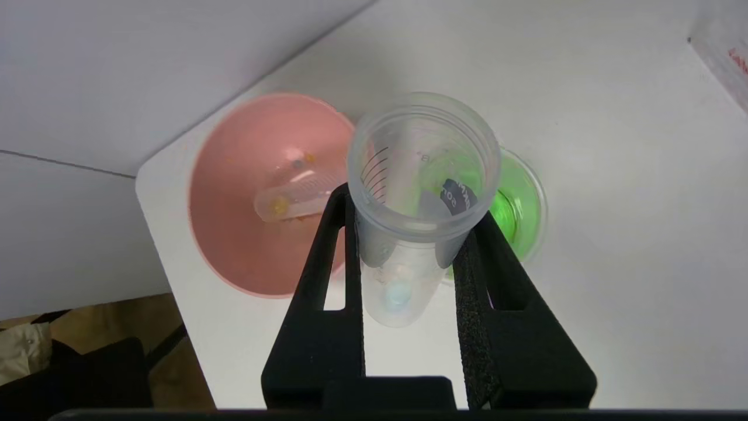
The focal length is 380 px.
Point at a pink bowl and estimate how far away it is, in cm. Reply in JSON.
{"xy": [284, 129], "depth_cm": 31.1}
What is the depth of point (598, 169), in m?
0.293
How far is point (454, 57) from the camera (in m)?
0.330
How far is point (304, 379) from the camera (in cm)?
6.6
